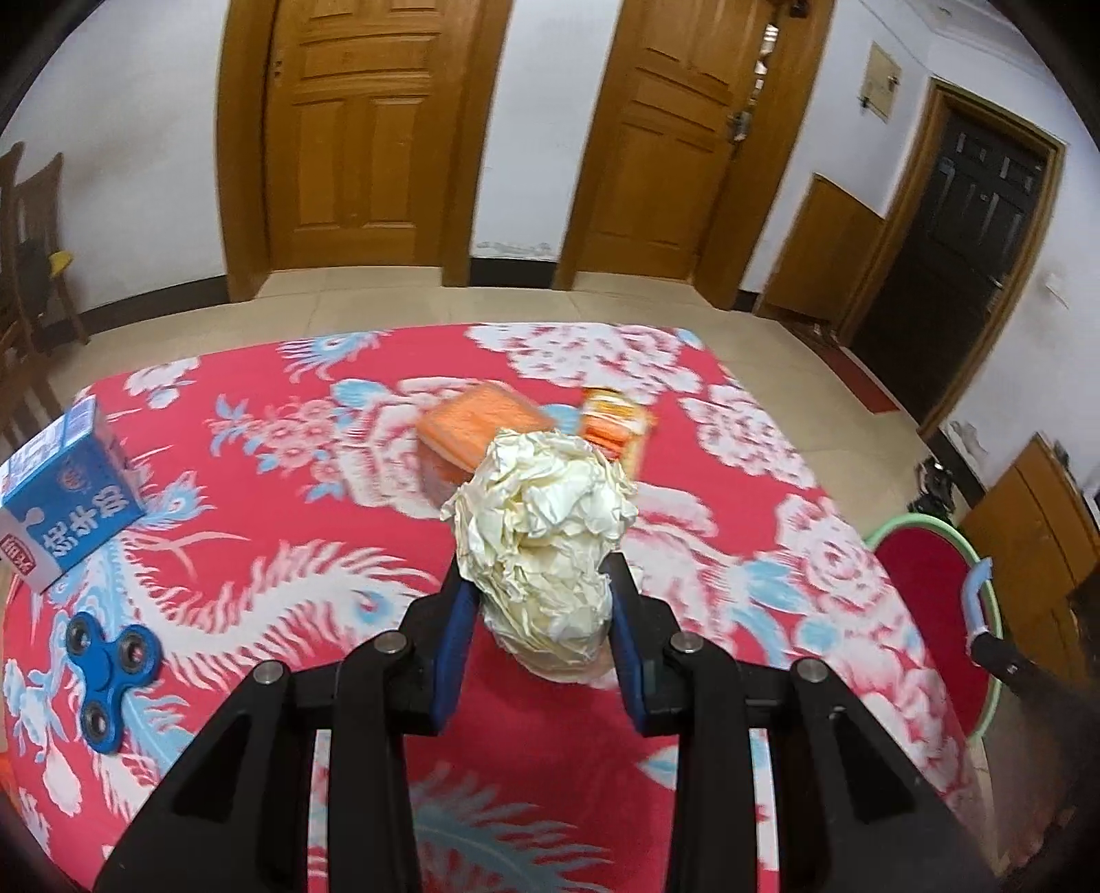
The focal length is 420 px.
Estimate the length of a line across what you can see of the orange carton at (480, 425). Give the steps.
True size ≈ 5.7 cm
Endpoints: (419, 468), (523, 397)
Size in the image = √((523 - 419)² + (468 - 397)²) = 126 px
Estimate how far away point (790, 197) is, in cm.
149.8
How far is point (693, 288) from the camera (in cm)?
206.1
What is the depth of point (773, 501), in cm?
24.2
